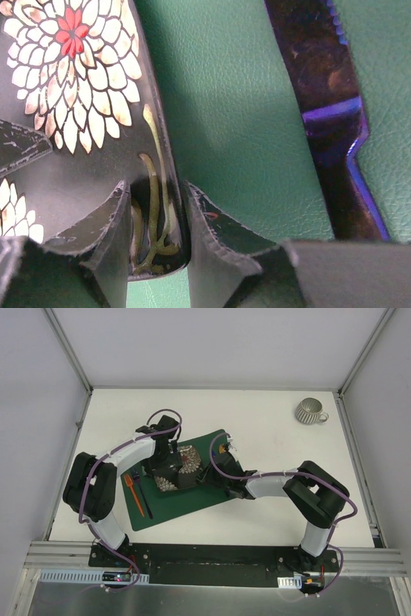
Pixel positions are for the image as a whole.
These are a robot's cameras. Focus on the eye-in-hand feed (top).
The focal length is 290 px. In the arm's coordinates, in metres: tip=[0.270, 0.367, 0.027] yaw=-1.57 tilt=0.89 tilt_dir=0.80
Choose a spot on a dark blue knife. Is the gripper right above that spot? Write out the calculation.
Dark blue knife: pixel (331, 123)
Where the gripper would land: (161, 186)
Offset right in the picture ≈ 0.071 m
Offset up in the picture ≈ 0.042 m
Picture right, in the arm's axes = (cos(yaw), sin(yaw)) = (cos(-1.57), sin(-1.57)) = (0.001, -1.000)
Picture up, in the arm's axes = (-sin(yaw), cos(yaw)) = (1.000, 0.001)
Move = offset right × picture right + offset up × picture up = 0.071 × (0.001, -1.000) + 0.042 × (1.000, 0.001) = (0.042, -0.071) m
Target = tip + move = (0.270, 0.367) + (0.042, -0.071) = (0.312, 0.296) m
Distance to move = √(0.042² + (-0.071)²) = 0.082 m
Lined up (within 0.02 m)? 0.082 ≥ 0.02, so no
